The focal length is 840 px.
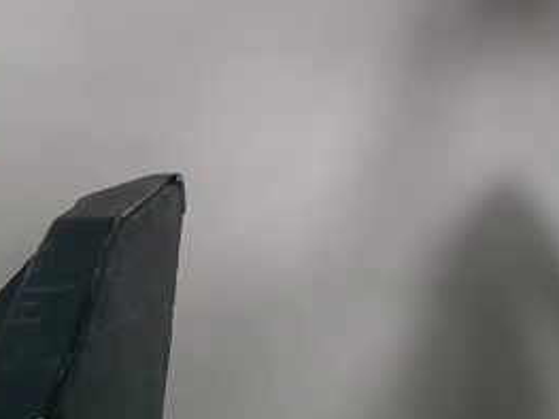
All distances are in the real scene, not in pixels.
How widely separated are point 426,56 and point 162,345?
0.07 m

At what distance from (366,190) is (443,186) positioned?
0.037 ft

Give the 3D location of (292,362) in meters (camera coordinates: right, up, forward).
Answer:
(0.002, -0.019, 0.110)

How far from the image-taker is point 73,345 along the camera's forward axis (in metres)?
0.07

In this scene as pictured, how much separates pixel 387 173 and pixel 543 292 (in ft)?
0.09

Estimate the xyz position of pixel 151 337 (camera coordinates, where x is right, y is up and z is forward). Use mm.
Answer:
(-13, -13, 88)

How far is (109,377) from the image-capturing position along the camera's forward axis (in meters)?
0.07

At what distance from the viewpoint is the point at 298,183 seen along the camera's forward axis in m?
0.12

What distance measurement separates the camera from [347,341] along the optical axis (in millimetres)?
111

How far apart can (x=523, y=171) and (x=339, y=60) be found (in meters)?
0.03

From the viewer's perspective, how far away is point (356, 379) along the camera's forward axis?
0.11 metres

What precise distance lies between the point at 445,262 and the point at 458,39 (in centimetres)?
4.1

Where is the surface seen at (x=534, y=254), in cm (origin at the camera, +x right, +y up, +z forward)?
(3.5, -0.6, 11.6)

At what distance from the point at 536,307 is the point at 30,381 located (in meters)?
0.07

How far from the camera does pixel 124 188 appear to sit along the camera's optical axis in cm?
9.4

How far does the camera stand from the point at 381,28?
0.445 ft

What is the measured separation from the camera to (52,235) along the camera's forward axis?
0.08 meters

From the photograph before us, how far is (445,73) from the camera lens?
0.13 metres
